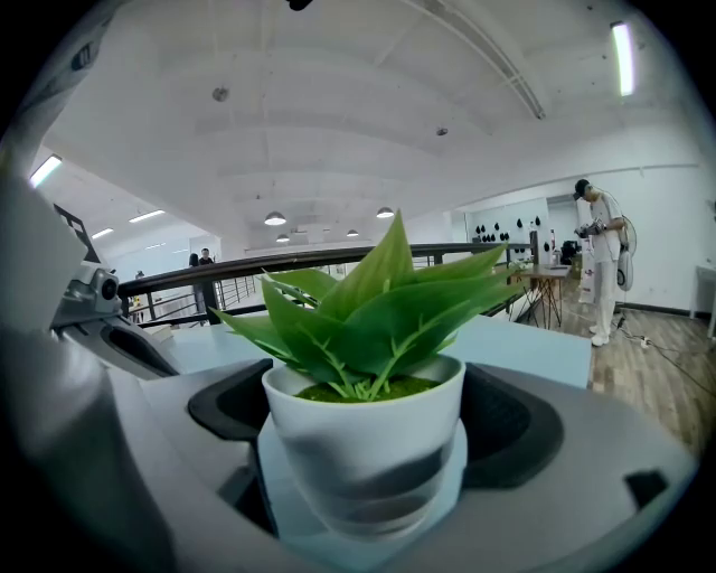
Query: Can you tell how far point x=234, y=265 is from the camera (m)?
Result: Roughly 0.650 metres from the viewpoint.
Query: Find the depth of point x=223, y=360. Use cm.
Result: The camera is 30.2 centimetres from point x=223, y=360.
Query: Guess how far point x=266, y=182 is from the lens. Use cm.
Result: 363.4 centimetres or so.
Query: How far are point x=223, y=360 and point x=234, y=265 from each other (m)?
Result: The distance is about 0.504 metres.
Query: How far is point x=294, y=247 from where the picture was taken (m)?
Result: 6.451 metres, roughly.
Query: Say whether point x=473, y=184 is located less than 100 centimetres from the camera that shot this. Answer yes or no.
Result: No
